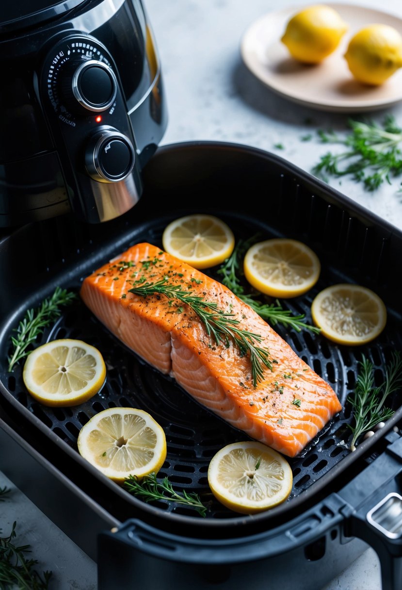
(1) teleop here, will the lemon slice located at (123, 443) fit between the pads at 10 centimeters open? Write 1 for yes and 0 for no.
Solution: 1
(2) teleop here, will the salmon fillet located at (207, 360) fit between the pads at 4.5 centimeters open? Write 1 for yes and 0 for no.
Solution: 0
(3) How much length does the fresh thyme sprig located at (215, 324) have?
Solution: roughly 10.6 centimeters
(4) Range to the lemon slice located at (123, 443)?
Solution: roughly 67.8 centimeters
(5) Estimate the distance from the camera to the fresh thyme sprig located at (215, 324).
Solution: roughly 71.9 centimeters
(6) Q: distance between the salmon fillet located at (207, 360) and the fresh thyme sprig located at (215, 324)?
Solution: roughly 2.7 centimeters
